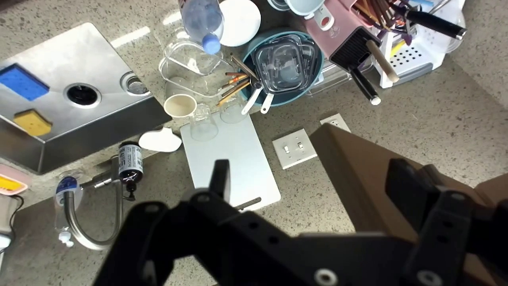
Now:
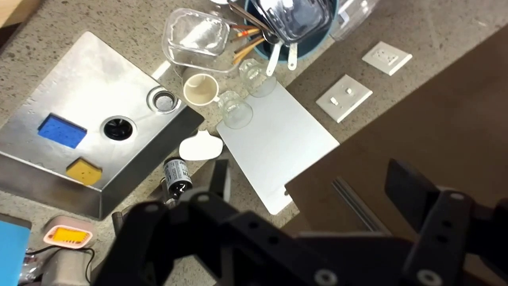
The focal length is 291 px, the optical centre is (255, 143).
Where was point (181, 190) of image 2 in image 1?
[132, 177]
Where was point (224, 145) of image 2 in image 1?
[182, 145]
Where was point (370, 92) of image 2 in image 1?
[315, 154]
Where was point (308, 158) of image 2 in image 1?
[251, 191]
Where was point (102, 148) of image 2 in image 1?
[59, 106]
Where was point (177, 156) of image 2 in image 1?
[136, 142]
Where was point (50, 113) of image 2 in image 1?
[15, 63]
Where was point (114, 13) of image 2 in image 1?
[122, 16]
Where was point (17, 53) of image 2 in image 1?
[9, 20]
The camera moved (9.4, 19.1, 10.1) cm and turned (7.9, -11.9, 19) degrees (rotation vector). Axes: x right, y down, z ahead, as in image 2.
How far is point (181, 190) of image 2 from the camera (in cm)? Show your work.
Same point in image 1: (132, 177)
Lens distortion: small
Without the rotation = (132, 177) rotated by (-7.9, 11.9, -19) degrees = (218, 243)
Shift in y = 243 − 190 = 53 px
Pixels from centre = 243 − 143 = 100 px
Depth = (focal length × move down − pixels from centre × move ahead) ÷ shift = (291 × 19.1 − 100 × 10.1) ÷ 53 = (5558.1 − 1010) ÷ 53 = 4548.1 ÷ 53 = 85.8 cm
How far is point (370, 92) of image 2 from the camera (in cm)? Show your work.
Same point in image 1: (315, 154)
Lens distortion: small
Without the rotation = (315, 154) rotated by (-7.9, 11.9, -19) degrees = (389, 164)
Shift in y = 164 − 92 = 72 px
Pixels from centre = 164 − 143 = 21 px
Depth = (focal length × move down − pixels from centre × move ahead) ÷ shift = (291 × 19.1 − 21 × 10.1) ÷ 72 = (5558.1 − 212.1) ÷ 72 = 5346 ÷ 72 = 74.2 cm
